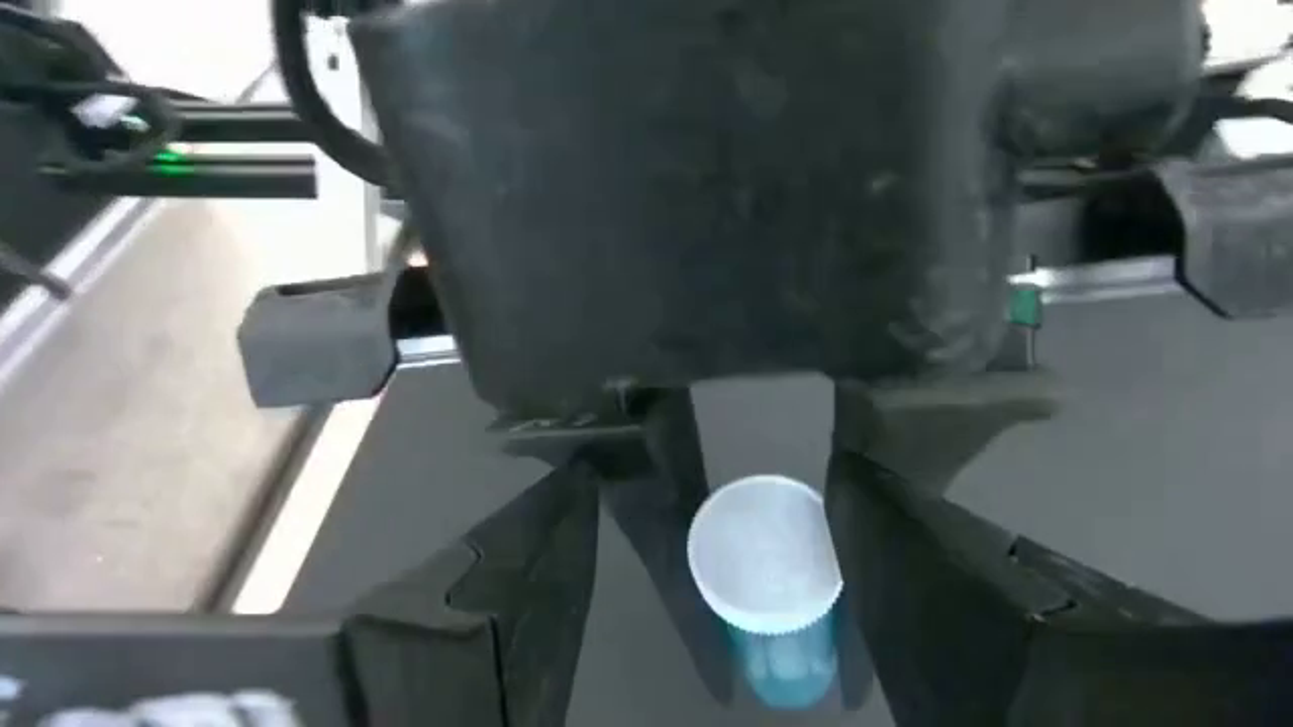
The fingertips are 13.5 centimetres off the tabletop.
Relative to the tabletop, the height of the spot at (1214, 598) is 0.0 centimetres.
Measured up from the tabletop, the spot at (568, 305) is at 19.4 centimetres.
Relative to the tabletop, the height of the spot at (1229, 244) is 16.8 centimetres.
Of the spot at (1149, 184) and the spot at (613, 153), the spot at (613, 153) is higher.
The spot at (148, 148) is 2.5 centimetres above the tabletop.
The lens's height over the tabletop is 23.5 centimetres.
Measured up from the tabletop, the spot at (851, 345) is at 18.9 centimetres.
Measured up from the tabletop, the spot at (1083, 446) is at 0.0 centimetres.
